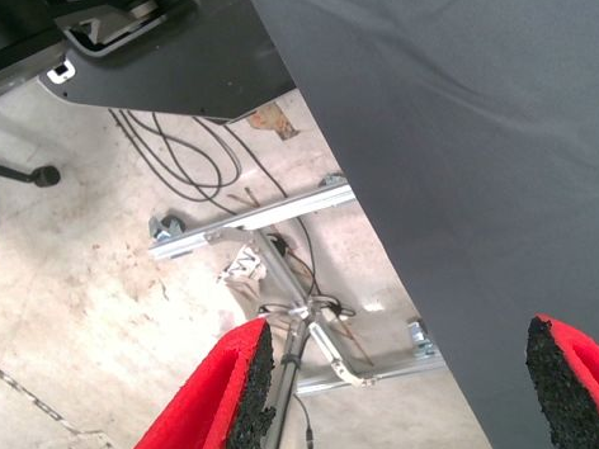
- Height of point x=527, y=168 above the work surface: 0.000 meters
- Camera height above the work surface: 0.257 meters
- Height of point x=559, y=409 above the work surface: 0.203 meters
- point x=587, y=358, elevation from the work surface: 0.200 meters
